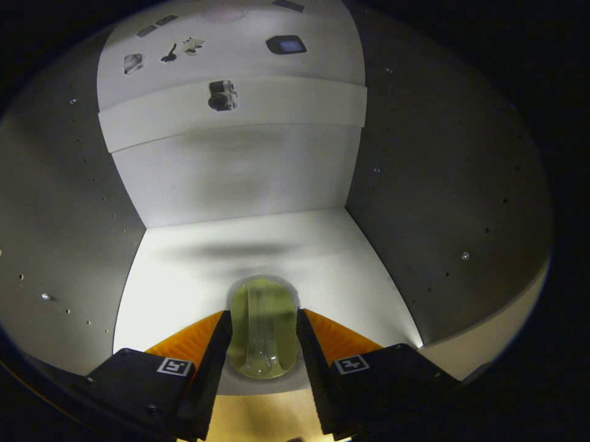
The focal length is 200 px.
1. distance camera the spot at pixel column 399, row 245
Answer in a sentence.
The camera sees the spot at pixel column 399, row 245 at a depth of 215 millimeters.
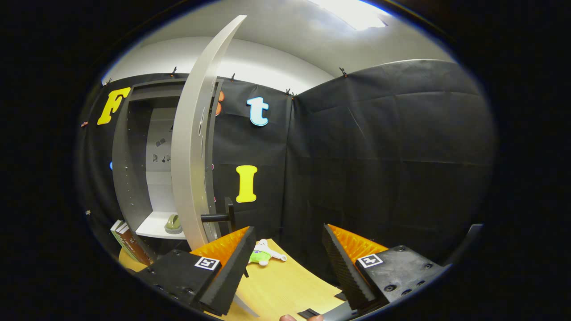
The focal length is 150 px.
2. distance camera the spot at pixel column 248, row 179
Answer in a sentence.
The camera sees the spot at pixel column 248, row 179 at a depth of 916 millimeters.
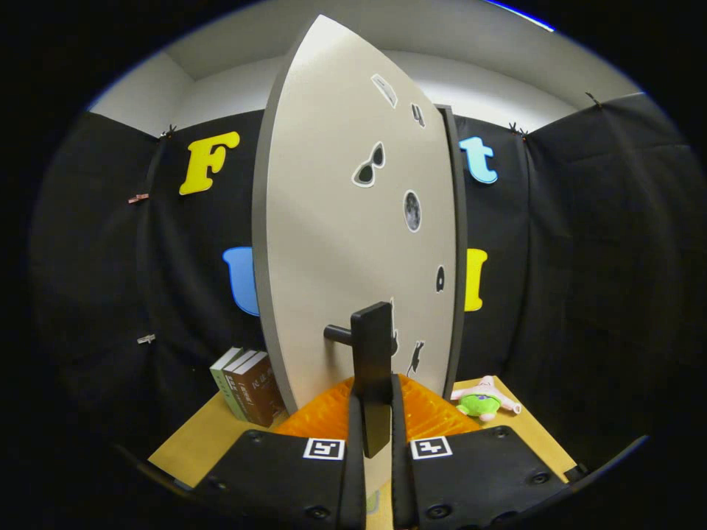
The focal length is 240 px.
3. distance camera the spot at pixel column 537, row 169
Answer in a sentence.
The camera sees the spot at pixel column 537, row 169 at a depth of 774 millimeters.
